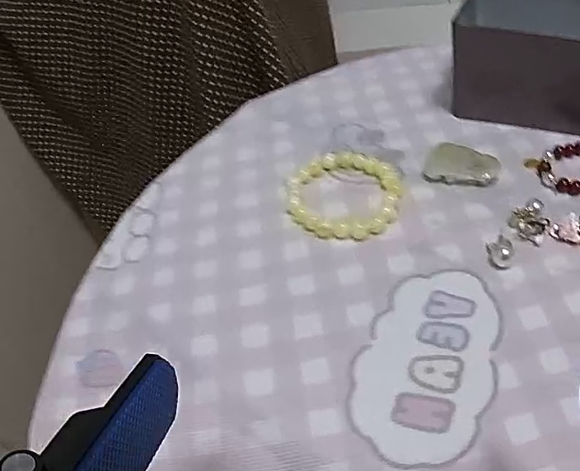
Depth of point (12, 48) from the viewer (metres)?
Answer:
0.688 m.
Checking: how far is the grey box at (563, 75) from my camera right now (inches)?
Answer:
About 10.1 in.
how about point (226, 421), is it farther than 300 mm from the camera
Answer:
No.
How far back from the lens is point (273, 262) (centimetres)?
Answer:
Approximately 25.5 cm.
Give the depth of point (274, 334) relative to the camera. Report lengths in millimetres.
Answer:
223 mm, roughly.
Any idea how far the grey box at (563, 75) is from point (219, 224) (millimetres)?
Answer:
About 220 mm, straight-line.
